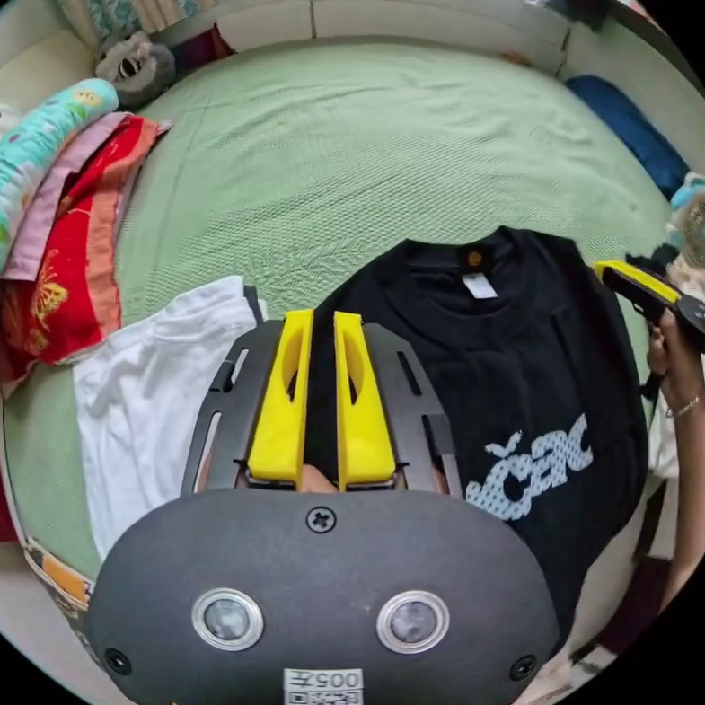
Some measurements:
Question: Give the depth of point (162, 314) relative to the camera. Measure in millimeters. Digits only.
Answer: 189

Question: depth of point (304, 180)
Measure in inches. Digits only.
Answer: 12.0

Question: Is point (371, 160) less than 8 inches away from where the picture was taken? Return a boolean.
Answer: False

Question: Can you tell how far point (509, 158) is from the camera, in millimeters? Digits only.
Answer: 317

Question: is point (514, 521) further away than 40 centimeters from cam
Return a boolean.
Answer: False

